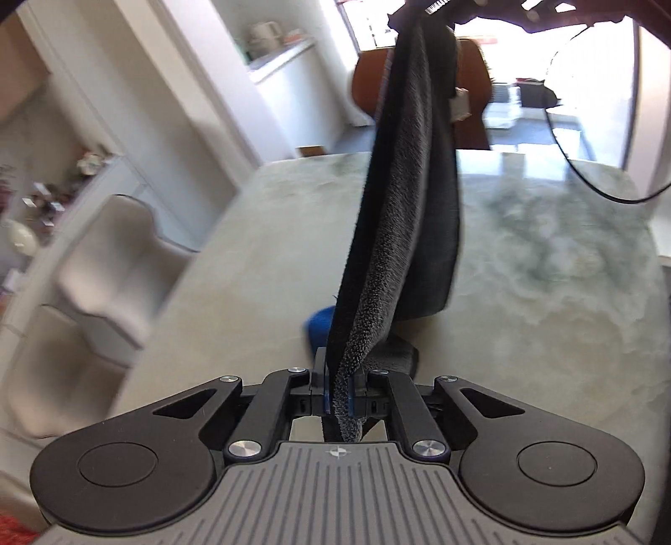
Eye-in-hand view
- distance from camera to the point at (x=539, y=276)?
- Approx. 34.6 cm.
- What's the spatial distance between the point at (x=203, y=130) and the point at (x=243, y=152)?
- Approx. 24.9 cm.
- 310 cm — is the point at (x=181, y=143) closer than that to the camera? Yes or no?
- Yes.
